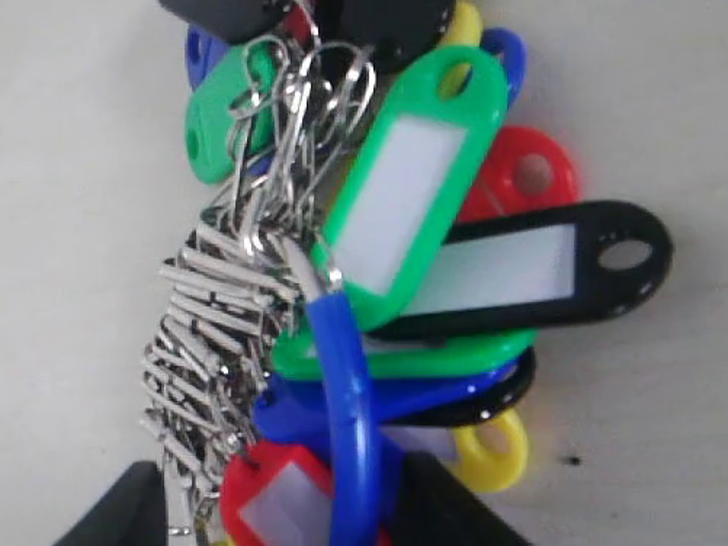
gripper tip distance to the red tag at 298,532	0.5 cm
